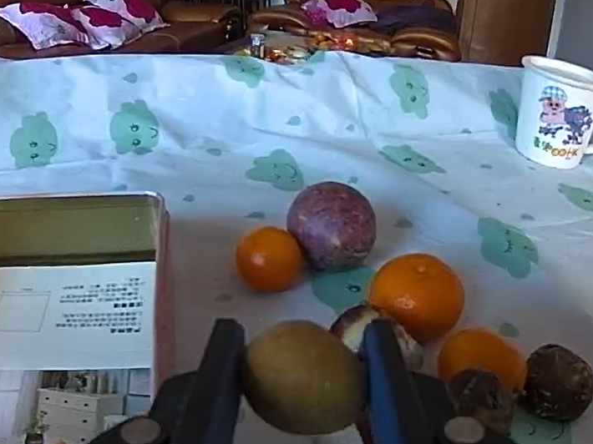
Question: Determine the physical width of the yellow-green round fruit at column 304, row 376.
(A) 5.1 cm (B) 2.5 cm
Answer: B

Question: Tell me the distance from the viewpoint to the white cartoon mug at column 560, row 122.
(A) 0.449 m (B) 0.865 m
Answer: A

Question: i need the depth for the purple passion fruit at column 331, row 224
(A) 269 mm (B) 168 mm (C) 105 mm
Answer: A

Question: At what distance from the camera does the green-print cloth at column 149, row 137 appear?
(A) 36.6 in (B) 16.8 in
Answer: B

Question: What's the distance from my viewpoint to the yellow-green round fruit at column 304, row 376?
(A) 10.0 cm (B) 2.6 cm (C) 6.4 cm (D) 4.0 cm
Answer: A

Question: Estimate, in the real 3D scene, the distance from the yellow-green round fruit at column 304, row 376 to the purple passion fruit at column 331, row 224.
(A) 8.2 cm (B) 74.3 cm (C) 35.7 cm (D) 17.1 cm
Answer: D

